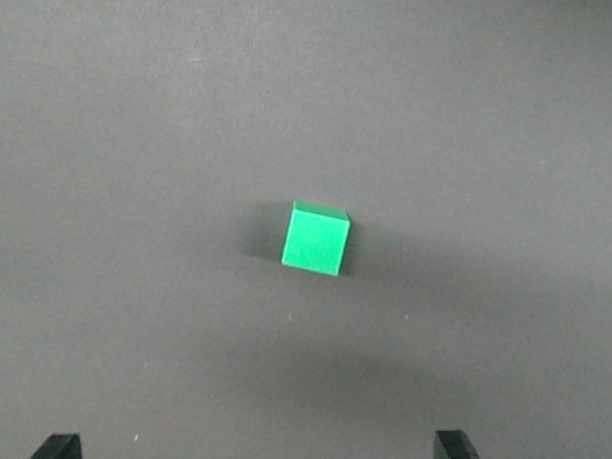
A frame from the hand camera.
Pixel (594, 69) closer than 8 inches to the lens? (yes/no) no
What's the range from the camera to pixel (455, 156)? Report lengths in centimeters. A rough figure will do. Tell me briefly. Pixel (455, 156) has a depth from the camera of 39 centimeters.
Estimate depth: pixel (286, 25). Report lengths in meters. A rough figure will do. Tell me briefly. The distance from the camera to pixel (286, 25) is 0.38 meters.
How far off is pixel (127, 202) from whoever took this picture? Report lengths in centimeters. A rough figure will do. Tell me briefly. Pixel (127, 202) lies at roughly 40 centimeters from the camera.
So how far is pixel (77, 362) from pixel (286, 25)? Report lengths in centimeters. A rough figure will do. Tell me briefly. Between pixel (77, 362) and pixel (286, 25), the distance is 27 centimeters.
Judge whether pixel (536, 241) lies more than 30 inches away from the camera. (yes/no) no
